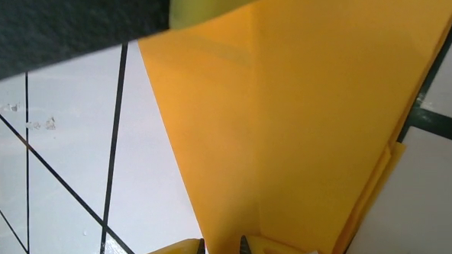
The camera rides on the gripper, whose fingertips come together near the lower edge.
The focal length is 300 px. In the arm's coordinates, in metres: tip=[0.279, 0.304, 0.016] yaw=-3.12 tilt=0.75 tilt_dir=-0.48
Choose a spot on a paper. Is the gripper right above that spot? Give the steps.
Paper: at (301, 108)
Where the gripper would land: (234, 246)
Offset right in the picture ≈ 0.023 m
Offset up in the picture ≈ 0.044 m
Picture right, in the arm's axes = (cos(yaw), sin(yaw)) = (cos(-3.12), sin(-3.12)) = (-1.000, -0.022)
Picture up, in the arm's axes = (-sin(yaw), cos(yaw)) = (0.022, -1.000)
Move = offset right · picture right + offset up · picture up = 0.023 · (-1.000, -0.022) + 0.044 · (0.022, -1.000) = (-0.022, -0.045) m
Target = tip + move = (0.279, 0.304) + (-0.022, -0.045) = (0.257, 0.259) m
Distance to move = √((-0.022)² + (-0.045)²) = 0.050 m
Lined up (within 0.02 m)? 0.050 ≥ 0.02, so no
